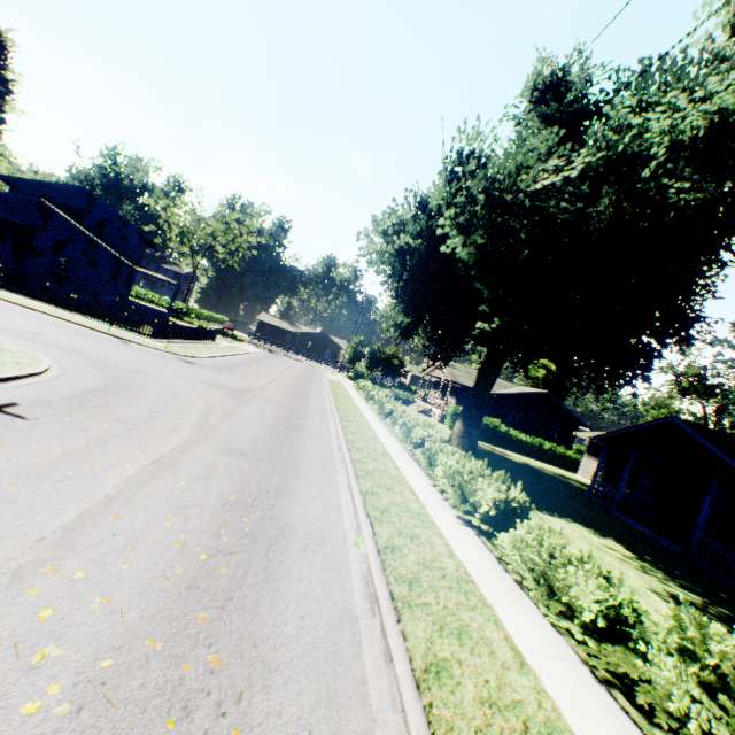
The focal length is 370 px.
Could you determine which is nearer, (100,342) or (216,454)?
(216,454)

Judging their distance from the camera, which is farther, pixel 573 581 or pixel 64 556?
pixel 573 581

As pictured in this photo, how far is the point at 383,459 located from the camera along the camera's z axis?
44.6 feet

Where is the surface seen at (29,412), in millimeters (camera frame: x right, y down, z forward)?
(-6920, 928, 7520)

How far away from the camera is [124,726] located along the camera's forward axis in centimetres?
285

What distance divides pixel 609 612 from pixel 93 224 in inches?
1847

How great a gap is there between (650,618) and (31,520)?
8.72 meters

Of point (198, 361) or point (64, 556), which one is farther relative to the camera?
point (198, 361)

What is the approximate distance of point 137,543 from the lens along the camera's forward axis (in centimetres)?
488

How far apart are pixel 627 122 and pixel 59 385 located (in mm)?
22014

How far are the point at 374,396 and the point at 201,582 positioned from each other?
1020 inches

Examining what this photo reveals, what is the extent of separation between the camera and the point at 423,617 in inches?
208

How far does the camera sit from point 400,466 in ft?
44.3

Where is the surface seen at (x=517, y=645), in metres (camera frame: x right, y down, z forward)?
(2.20, 4.10, 5.41)

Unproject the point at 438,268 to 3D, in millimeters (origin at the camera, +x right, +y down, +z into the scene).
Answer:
(3940, -5541, 20500)

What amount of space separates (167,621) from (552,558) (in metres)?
7.09

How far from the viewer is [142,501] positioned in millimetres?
5871

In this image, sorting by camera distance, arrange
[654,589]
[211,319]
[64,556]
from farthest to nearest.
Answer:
[211,319] > [654,589] > [64,556]

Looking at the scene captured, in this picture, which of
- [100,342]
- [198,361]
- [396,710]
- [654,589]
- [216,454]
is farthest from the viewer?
[198,361]

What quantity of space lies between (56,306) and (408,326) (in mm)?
23210

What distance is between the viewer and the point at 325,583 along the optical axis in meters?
5.46

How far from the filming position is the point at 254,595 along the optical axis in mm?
4711

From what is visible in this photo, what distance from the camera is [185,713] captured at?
10.1ft
